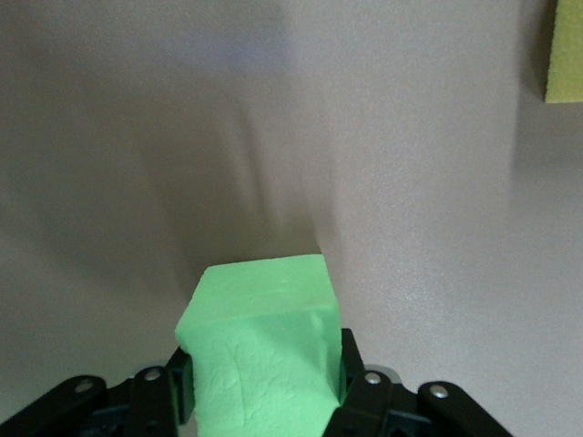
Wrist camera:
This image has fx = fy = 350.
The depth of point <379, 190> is 16.9 centimeters.
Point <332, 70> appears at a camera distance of 15.4 centimeters.
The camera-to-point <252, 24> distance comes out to 14.9 centimeters.
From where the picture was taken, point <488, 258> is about 17.8 centimeters away.
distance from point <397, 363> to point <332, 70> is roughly 15.8 centimeters
